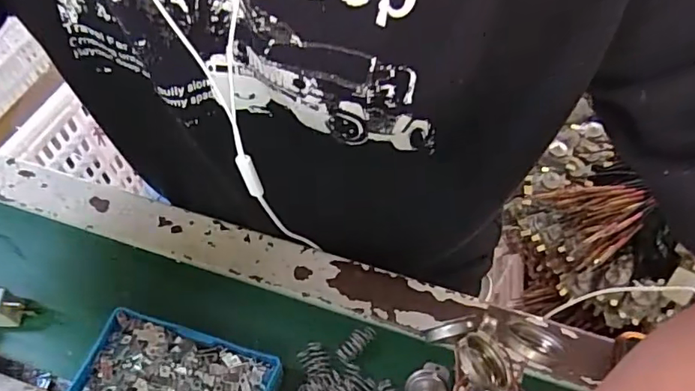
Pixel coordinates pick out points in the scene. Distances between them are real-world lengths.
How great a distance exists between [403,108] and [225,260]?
183 mm

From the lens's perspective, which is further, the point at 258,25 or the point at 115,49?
the point at 115,49

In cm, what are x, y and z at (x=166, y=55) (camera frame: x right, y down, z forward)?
(-9.3, -7.2, 28.0)

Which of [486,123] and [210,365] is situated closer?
[486,123]

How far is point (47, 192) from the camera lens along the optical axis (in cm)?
40.9

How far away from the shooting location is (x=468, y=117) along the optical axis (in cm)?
28.1

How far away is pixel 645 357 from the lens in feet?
0.647

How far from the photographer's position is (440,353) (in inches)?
13.40

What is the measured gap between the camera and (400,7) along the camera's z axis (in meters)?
0.230

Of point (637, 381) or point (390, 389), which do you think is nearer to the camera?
point (637, 381)

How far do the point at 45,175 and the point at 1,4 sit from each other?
0.593 feet

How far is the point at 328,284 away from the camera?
37.2 centimetres

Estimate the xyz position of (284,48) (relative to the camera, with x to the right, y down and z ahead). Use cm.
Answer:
(-3.0, -7.0, 26.1)

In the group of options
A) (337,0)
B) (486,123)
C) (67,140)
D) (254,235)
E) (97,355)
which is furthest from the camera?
(67,140)

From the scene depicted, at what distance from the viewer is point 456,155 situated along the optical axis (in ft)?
1.001

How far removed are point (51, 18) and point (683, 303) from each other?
667mm

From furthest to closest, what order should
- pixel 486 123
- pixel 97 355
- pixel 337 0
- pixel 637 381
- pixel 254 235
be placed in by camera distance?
pixel 254 235 > pixel 97 355 > pixel 486 123 > pixel 337 0 > pixel 637 381

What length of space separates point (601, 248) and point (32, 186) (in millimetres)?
583

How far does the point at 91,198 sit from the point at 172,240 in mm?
77

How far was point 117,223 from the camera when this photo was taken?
1.302 feet

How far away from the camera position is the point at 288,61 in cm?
26.6

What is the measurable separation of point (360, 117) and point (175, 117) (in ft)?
0.353

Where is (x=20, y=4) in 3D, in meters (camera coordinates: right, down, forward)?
(-0.163, -0.095, 0.271)
